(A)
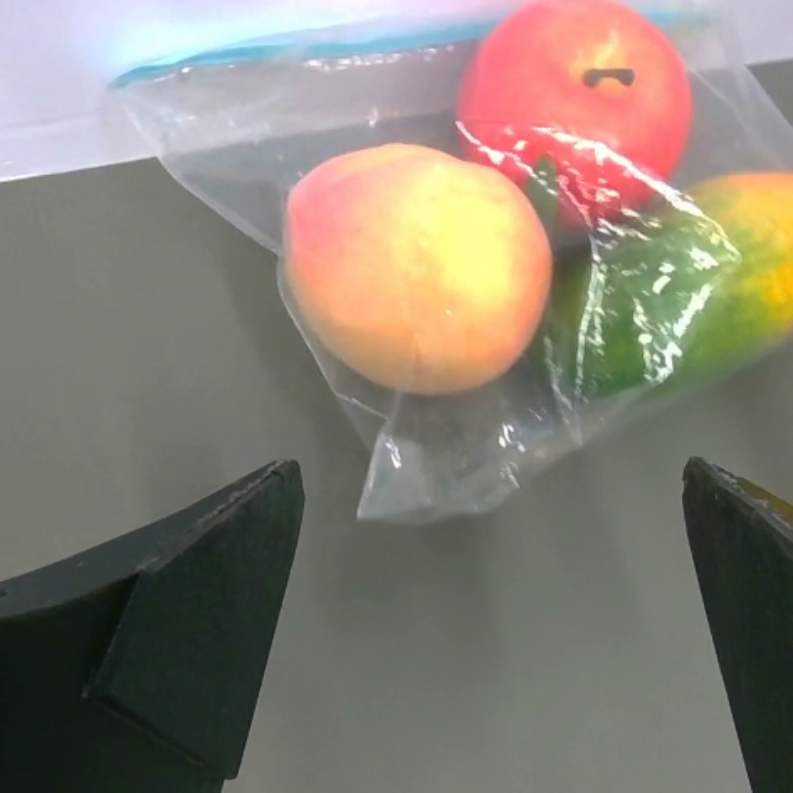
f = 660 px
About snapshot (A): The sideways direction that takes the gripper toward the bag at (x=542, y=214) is right.
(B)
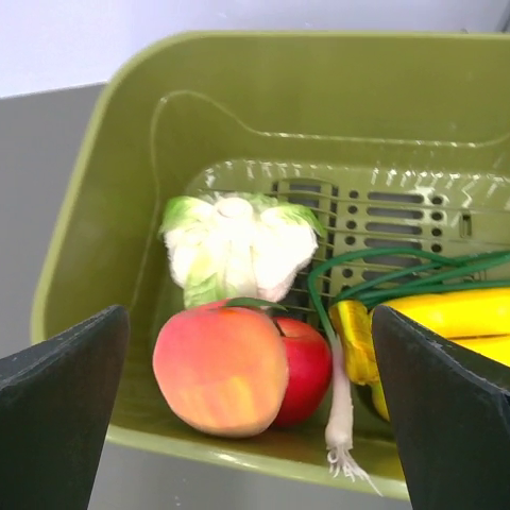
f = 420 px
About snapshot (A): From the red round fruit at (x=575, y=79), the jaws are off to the left as seen in the photo.
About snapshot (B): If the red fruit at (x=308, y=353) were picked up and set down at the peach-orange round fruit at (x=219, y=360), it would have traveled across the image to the left.
